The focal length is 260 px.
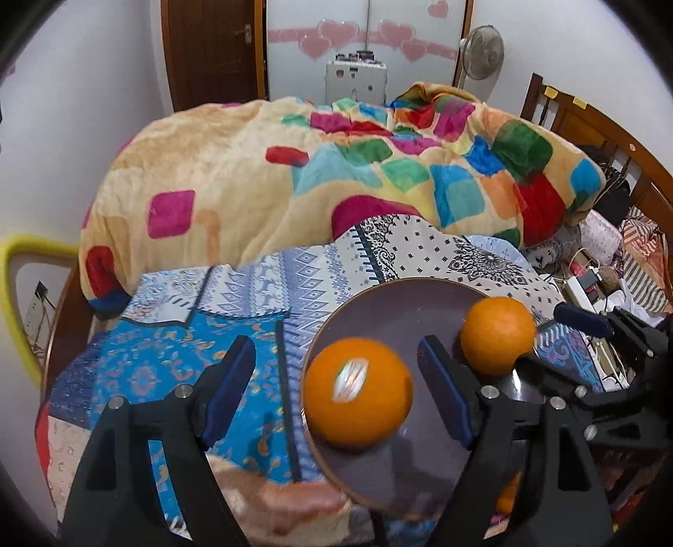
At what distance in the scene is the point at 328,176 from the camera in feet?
1.156

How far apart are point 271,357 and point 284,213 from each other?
225mm

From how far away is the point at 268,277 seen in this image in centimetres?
31.6

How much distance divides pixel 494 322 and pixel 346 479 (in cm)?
14.4

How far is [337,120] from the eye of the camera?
70.2 cm

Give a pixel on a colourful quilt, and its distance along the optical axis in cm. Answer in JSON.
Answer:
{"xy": [337, 168], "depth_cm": 37.3}

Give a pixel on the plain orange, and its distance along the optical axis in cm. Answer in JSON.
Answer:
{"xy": [496, 335], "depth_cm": 15.2}

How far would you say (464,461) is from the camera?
0.129 meters

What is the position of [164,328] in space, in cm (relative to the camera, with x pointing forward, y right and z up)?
(23.3, -19.0, -6.3)

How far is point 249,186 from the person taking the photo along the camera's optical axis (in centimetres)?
37.3

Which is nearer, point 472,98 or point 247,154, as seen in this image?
point 247,154

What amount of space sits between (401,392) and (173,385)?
0.177 meters

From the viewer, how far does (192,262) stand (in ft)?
1.093

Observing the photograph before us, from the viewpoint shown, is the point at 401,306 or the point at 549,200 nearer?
the point at 401,306

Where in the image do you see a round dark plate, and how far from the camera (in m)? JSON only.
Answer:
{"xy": [396, 307], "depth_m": 0.214}

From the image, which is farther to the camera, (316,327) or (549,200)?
(549,200)

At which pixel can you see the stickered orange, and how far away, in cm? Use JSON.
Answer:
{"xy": [358, 394], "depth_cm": 11.8}

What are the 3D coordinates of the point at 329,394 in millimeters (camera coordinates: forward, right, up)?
(120, -4, -62)

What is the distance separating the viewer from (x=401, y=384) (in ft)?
0.427

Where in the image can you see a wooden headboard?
(589, 126)

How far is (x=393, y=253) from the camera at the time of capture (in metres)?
0.305

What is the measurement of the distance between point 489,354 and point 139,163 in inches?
24.58
